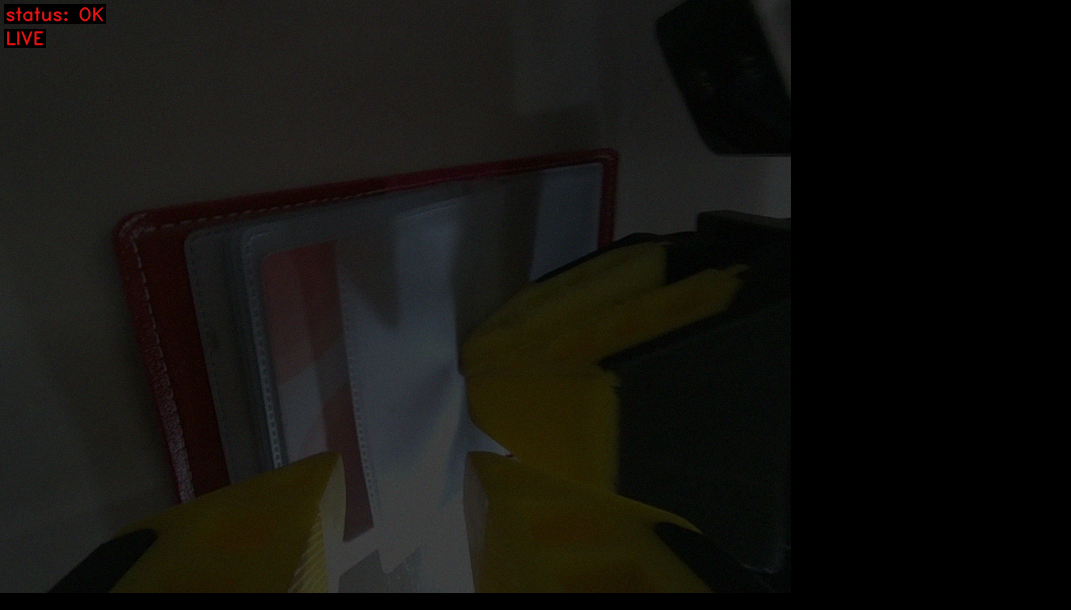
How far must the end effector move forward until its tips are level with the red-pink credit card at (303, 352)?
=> Roughly 2.5 centimeters.
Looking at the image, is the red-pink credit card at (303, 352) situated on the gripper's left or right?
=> Left.
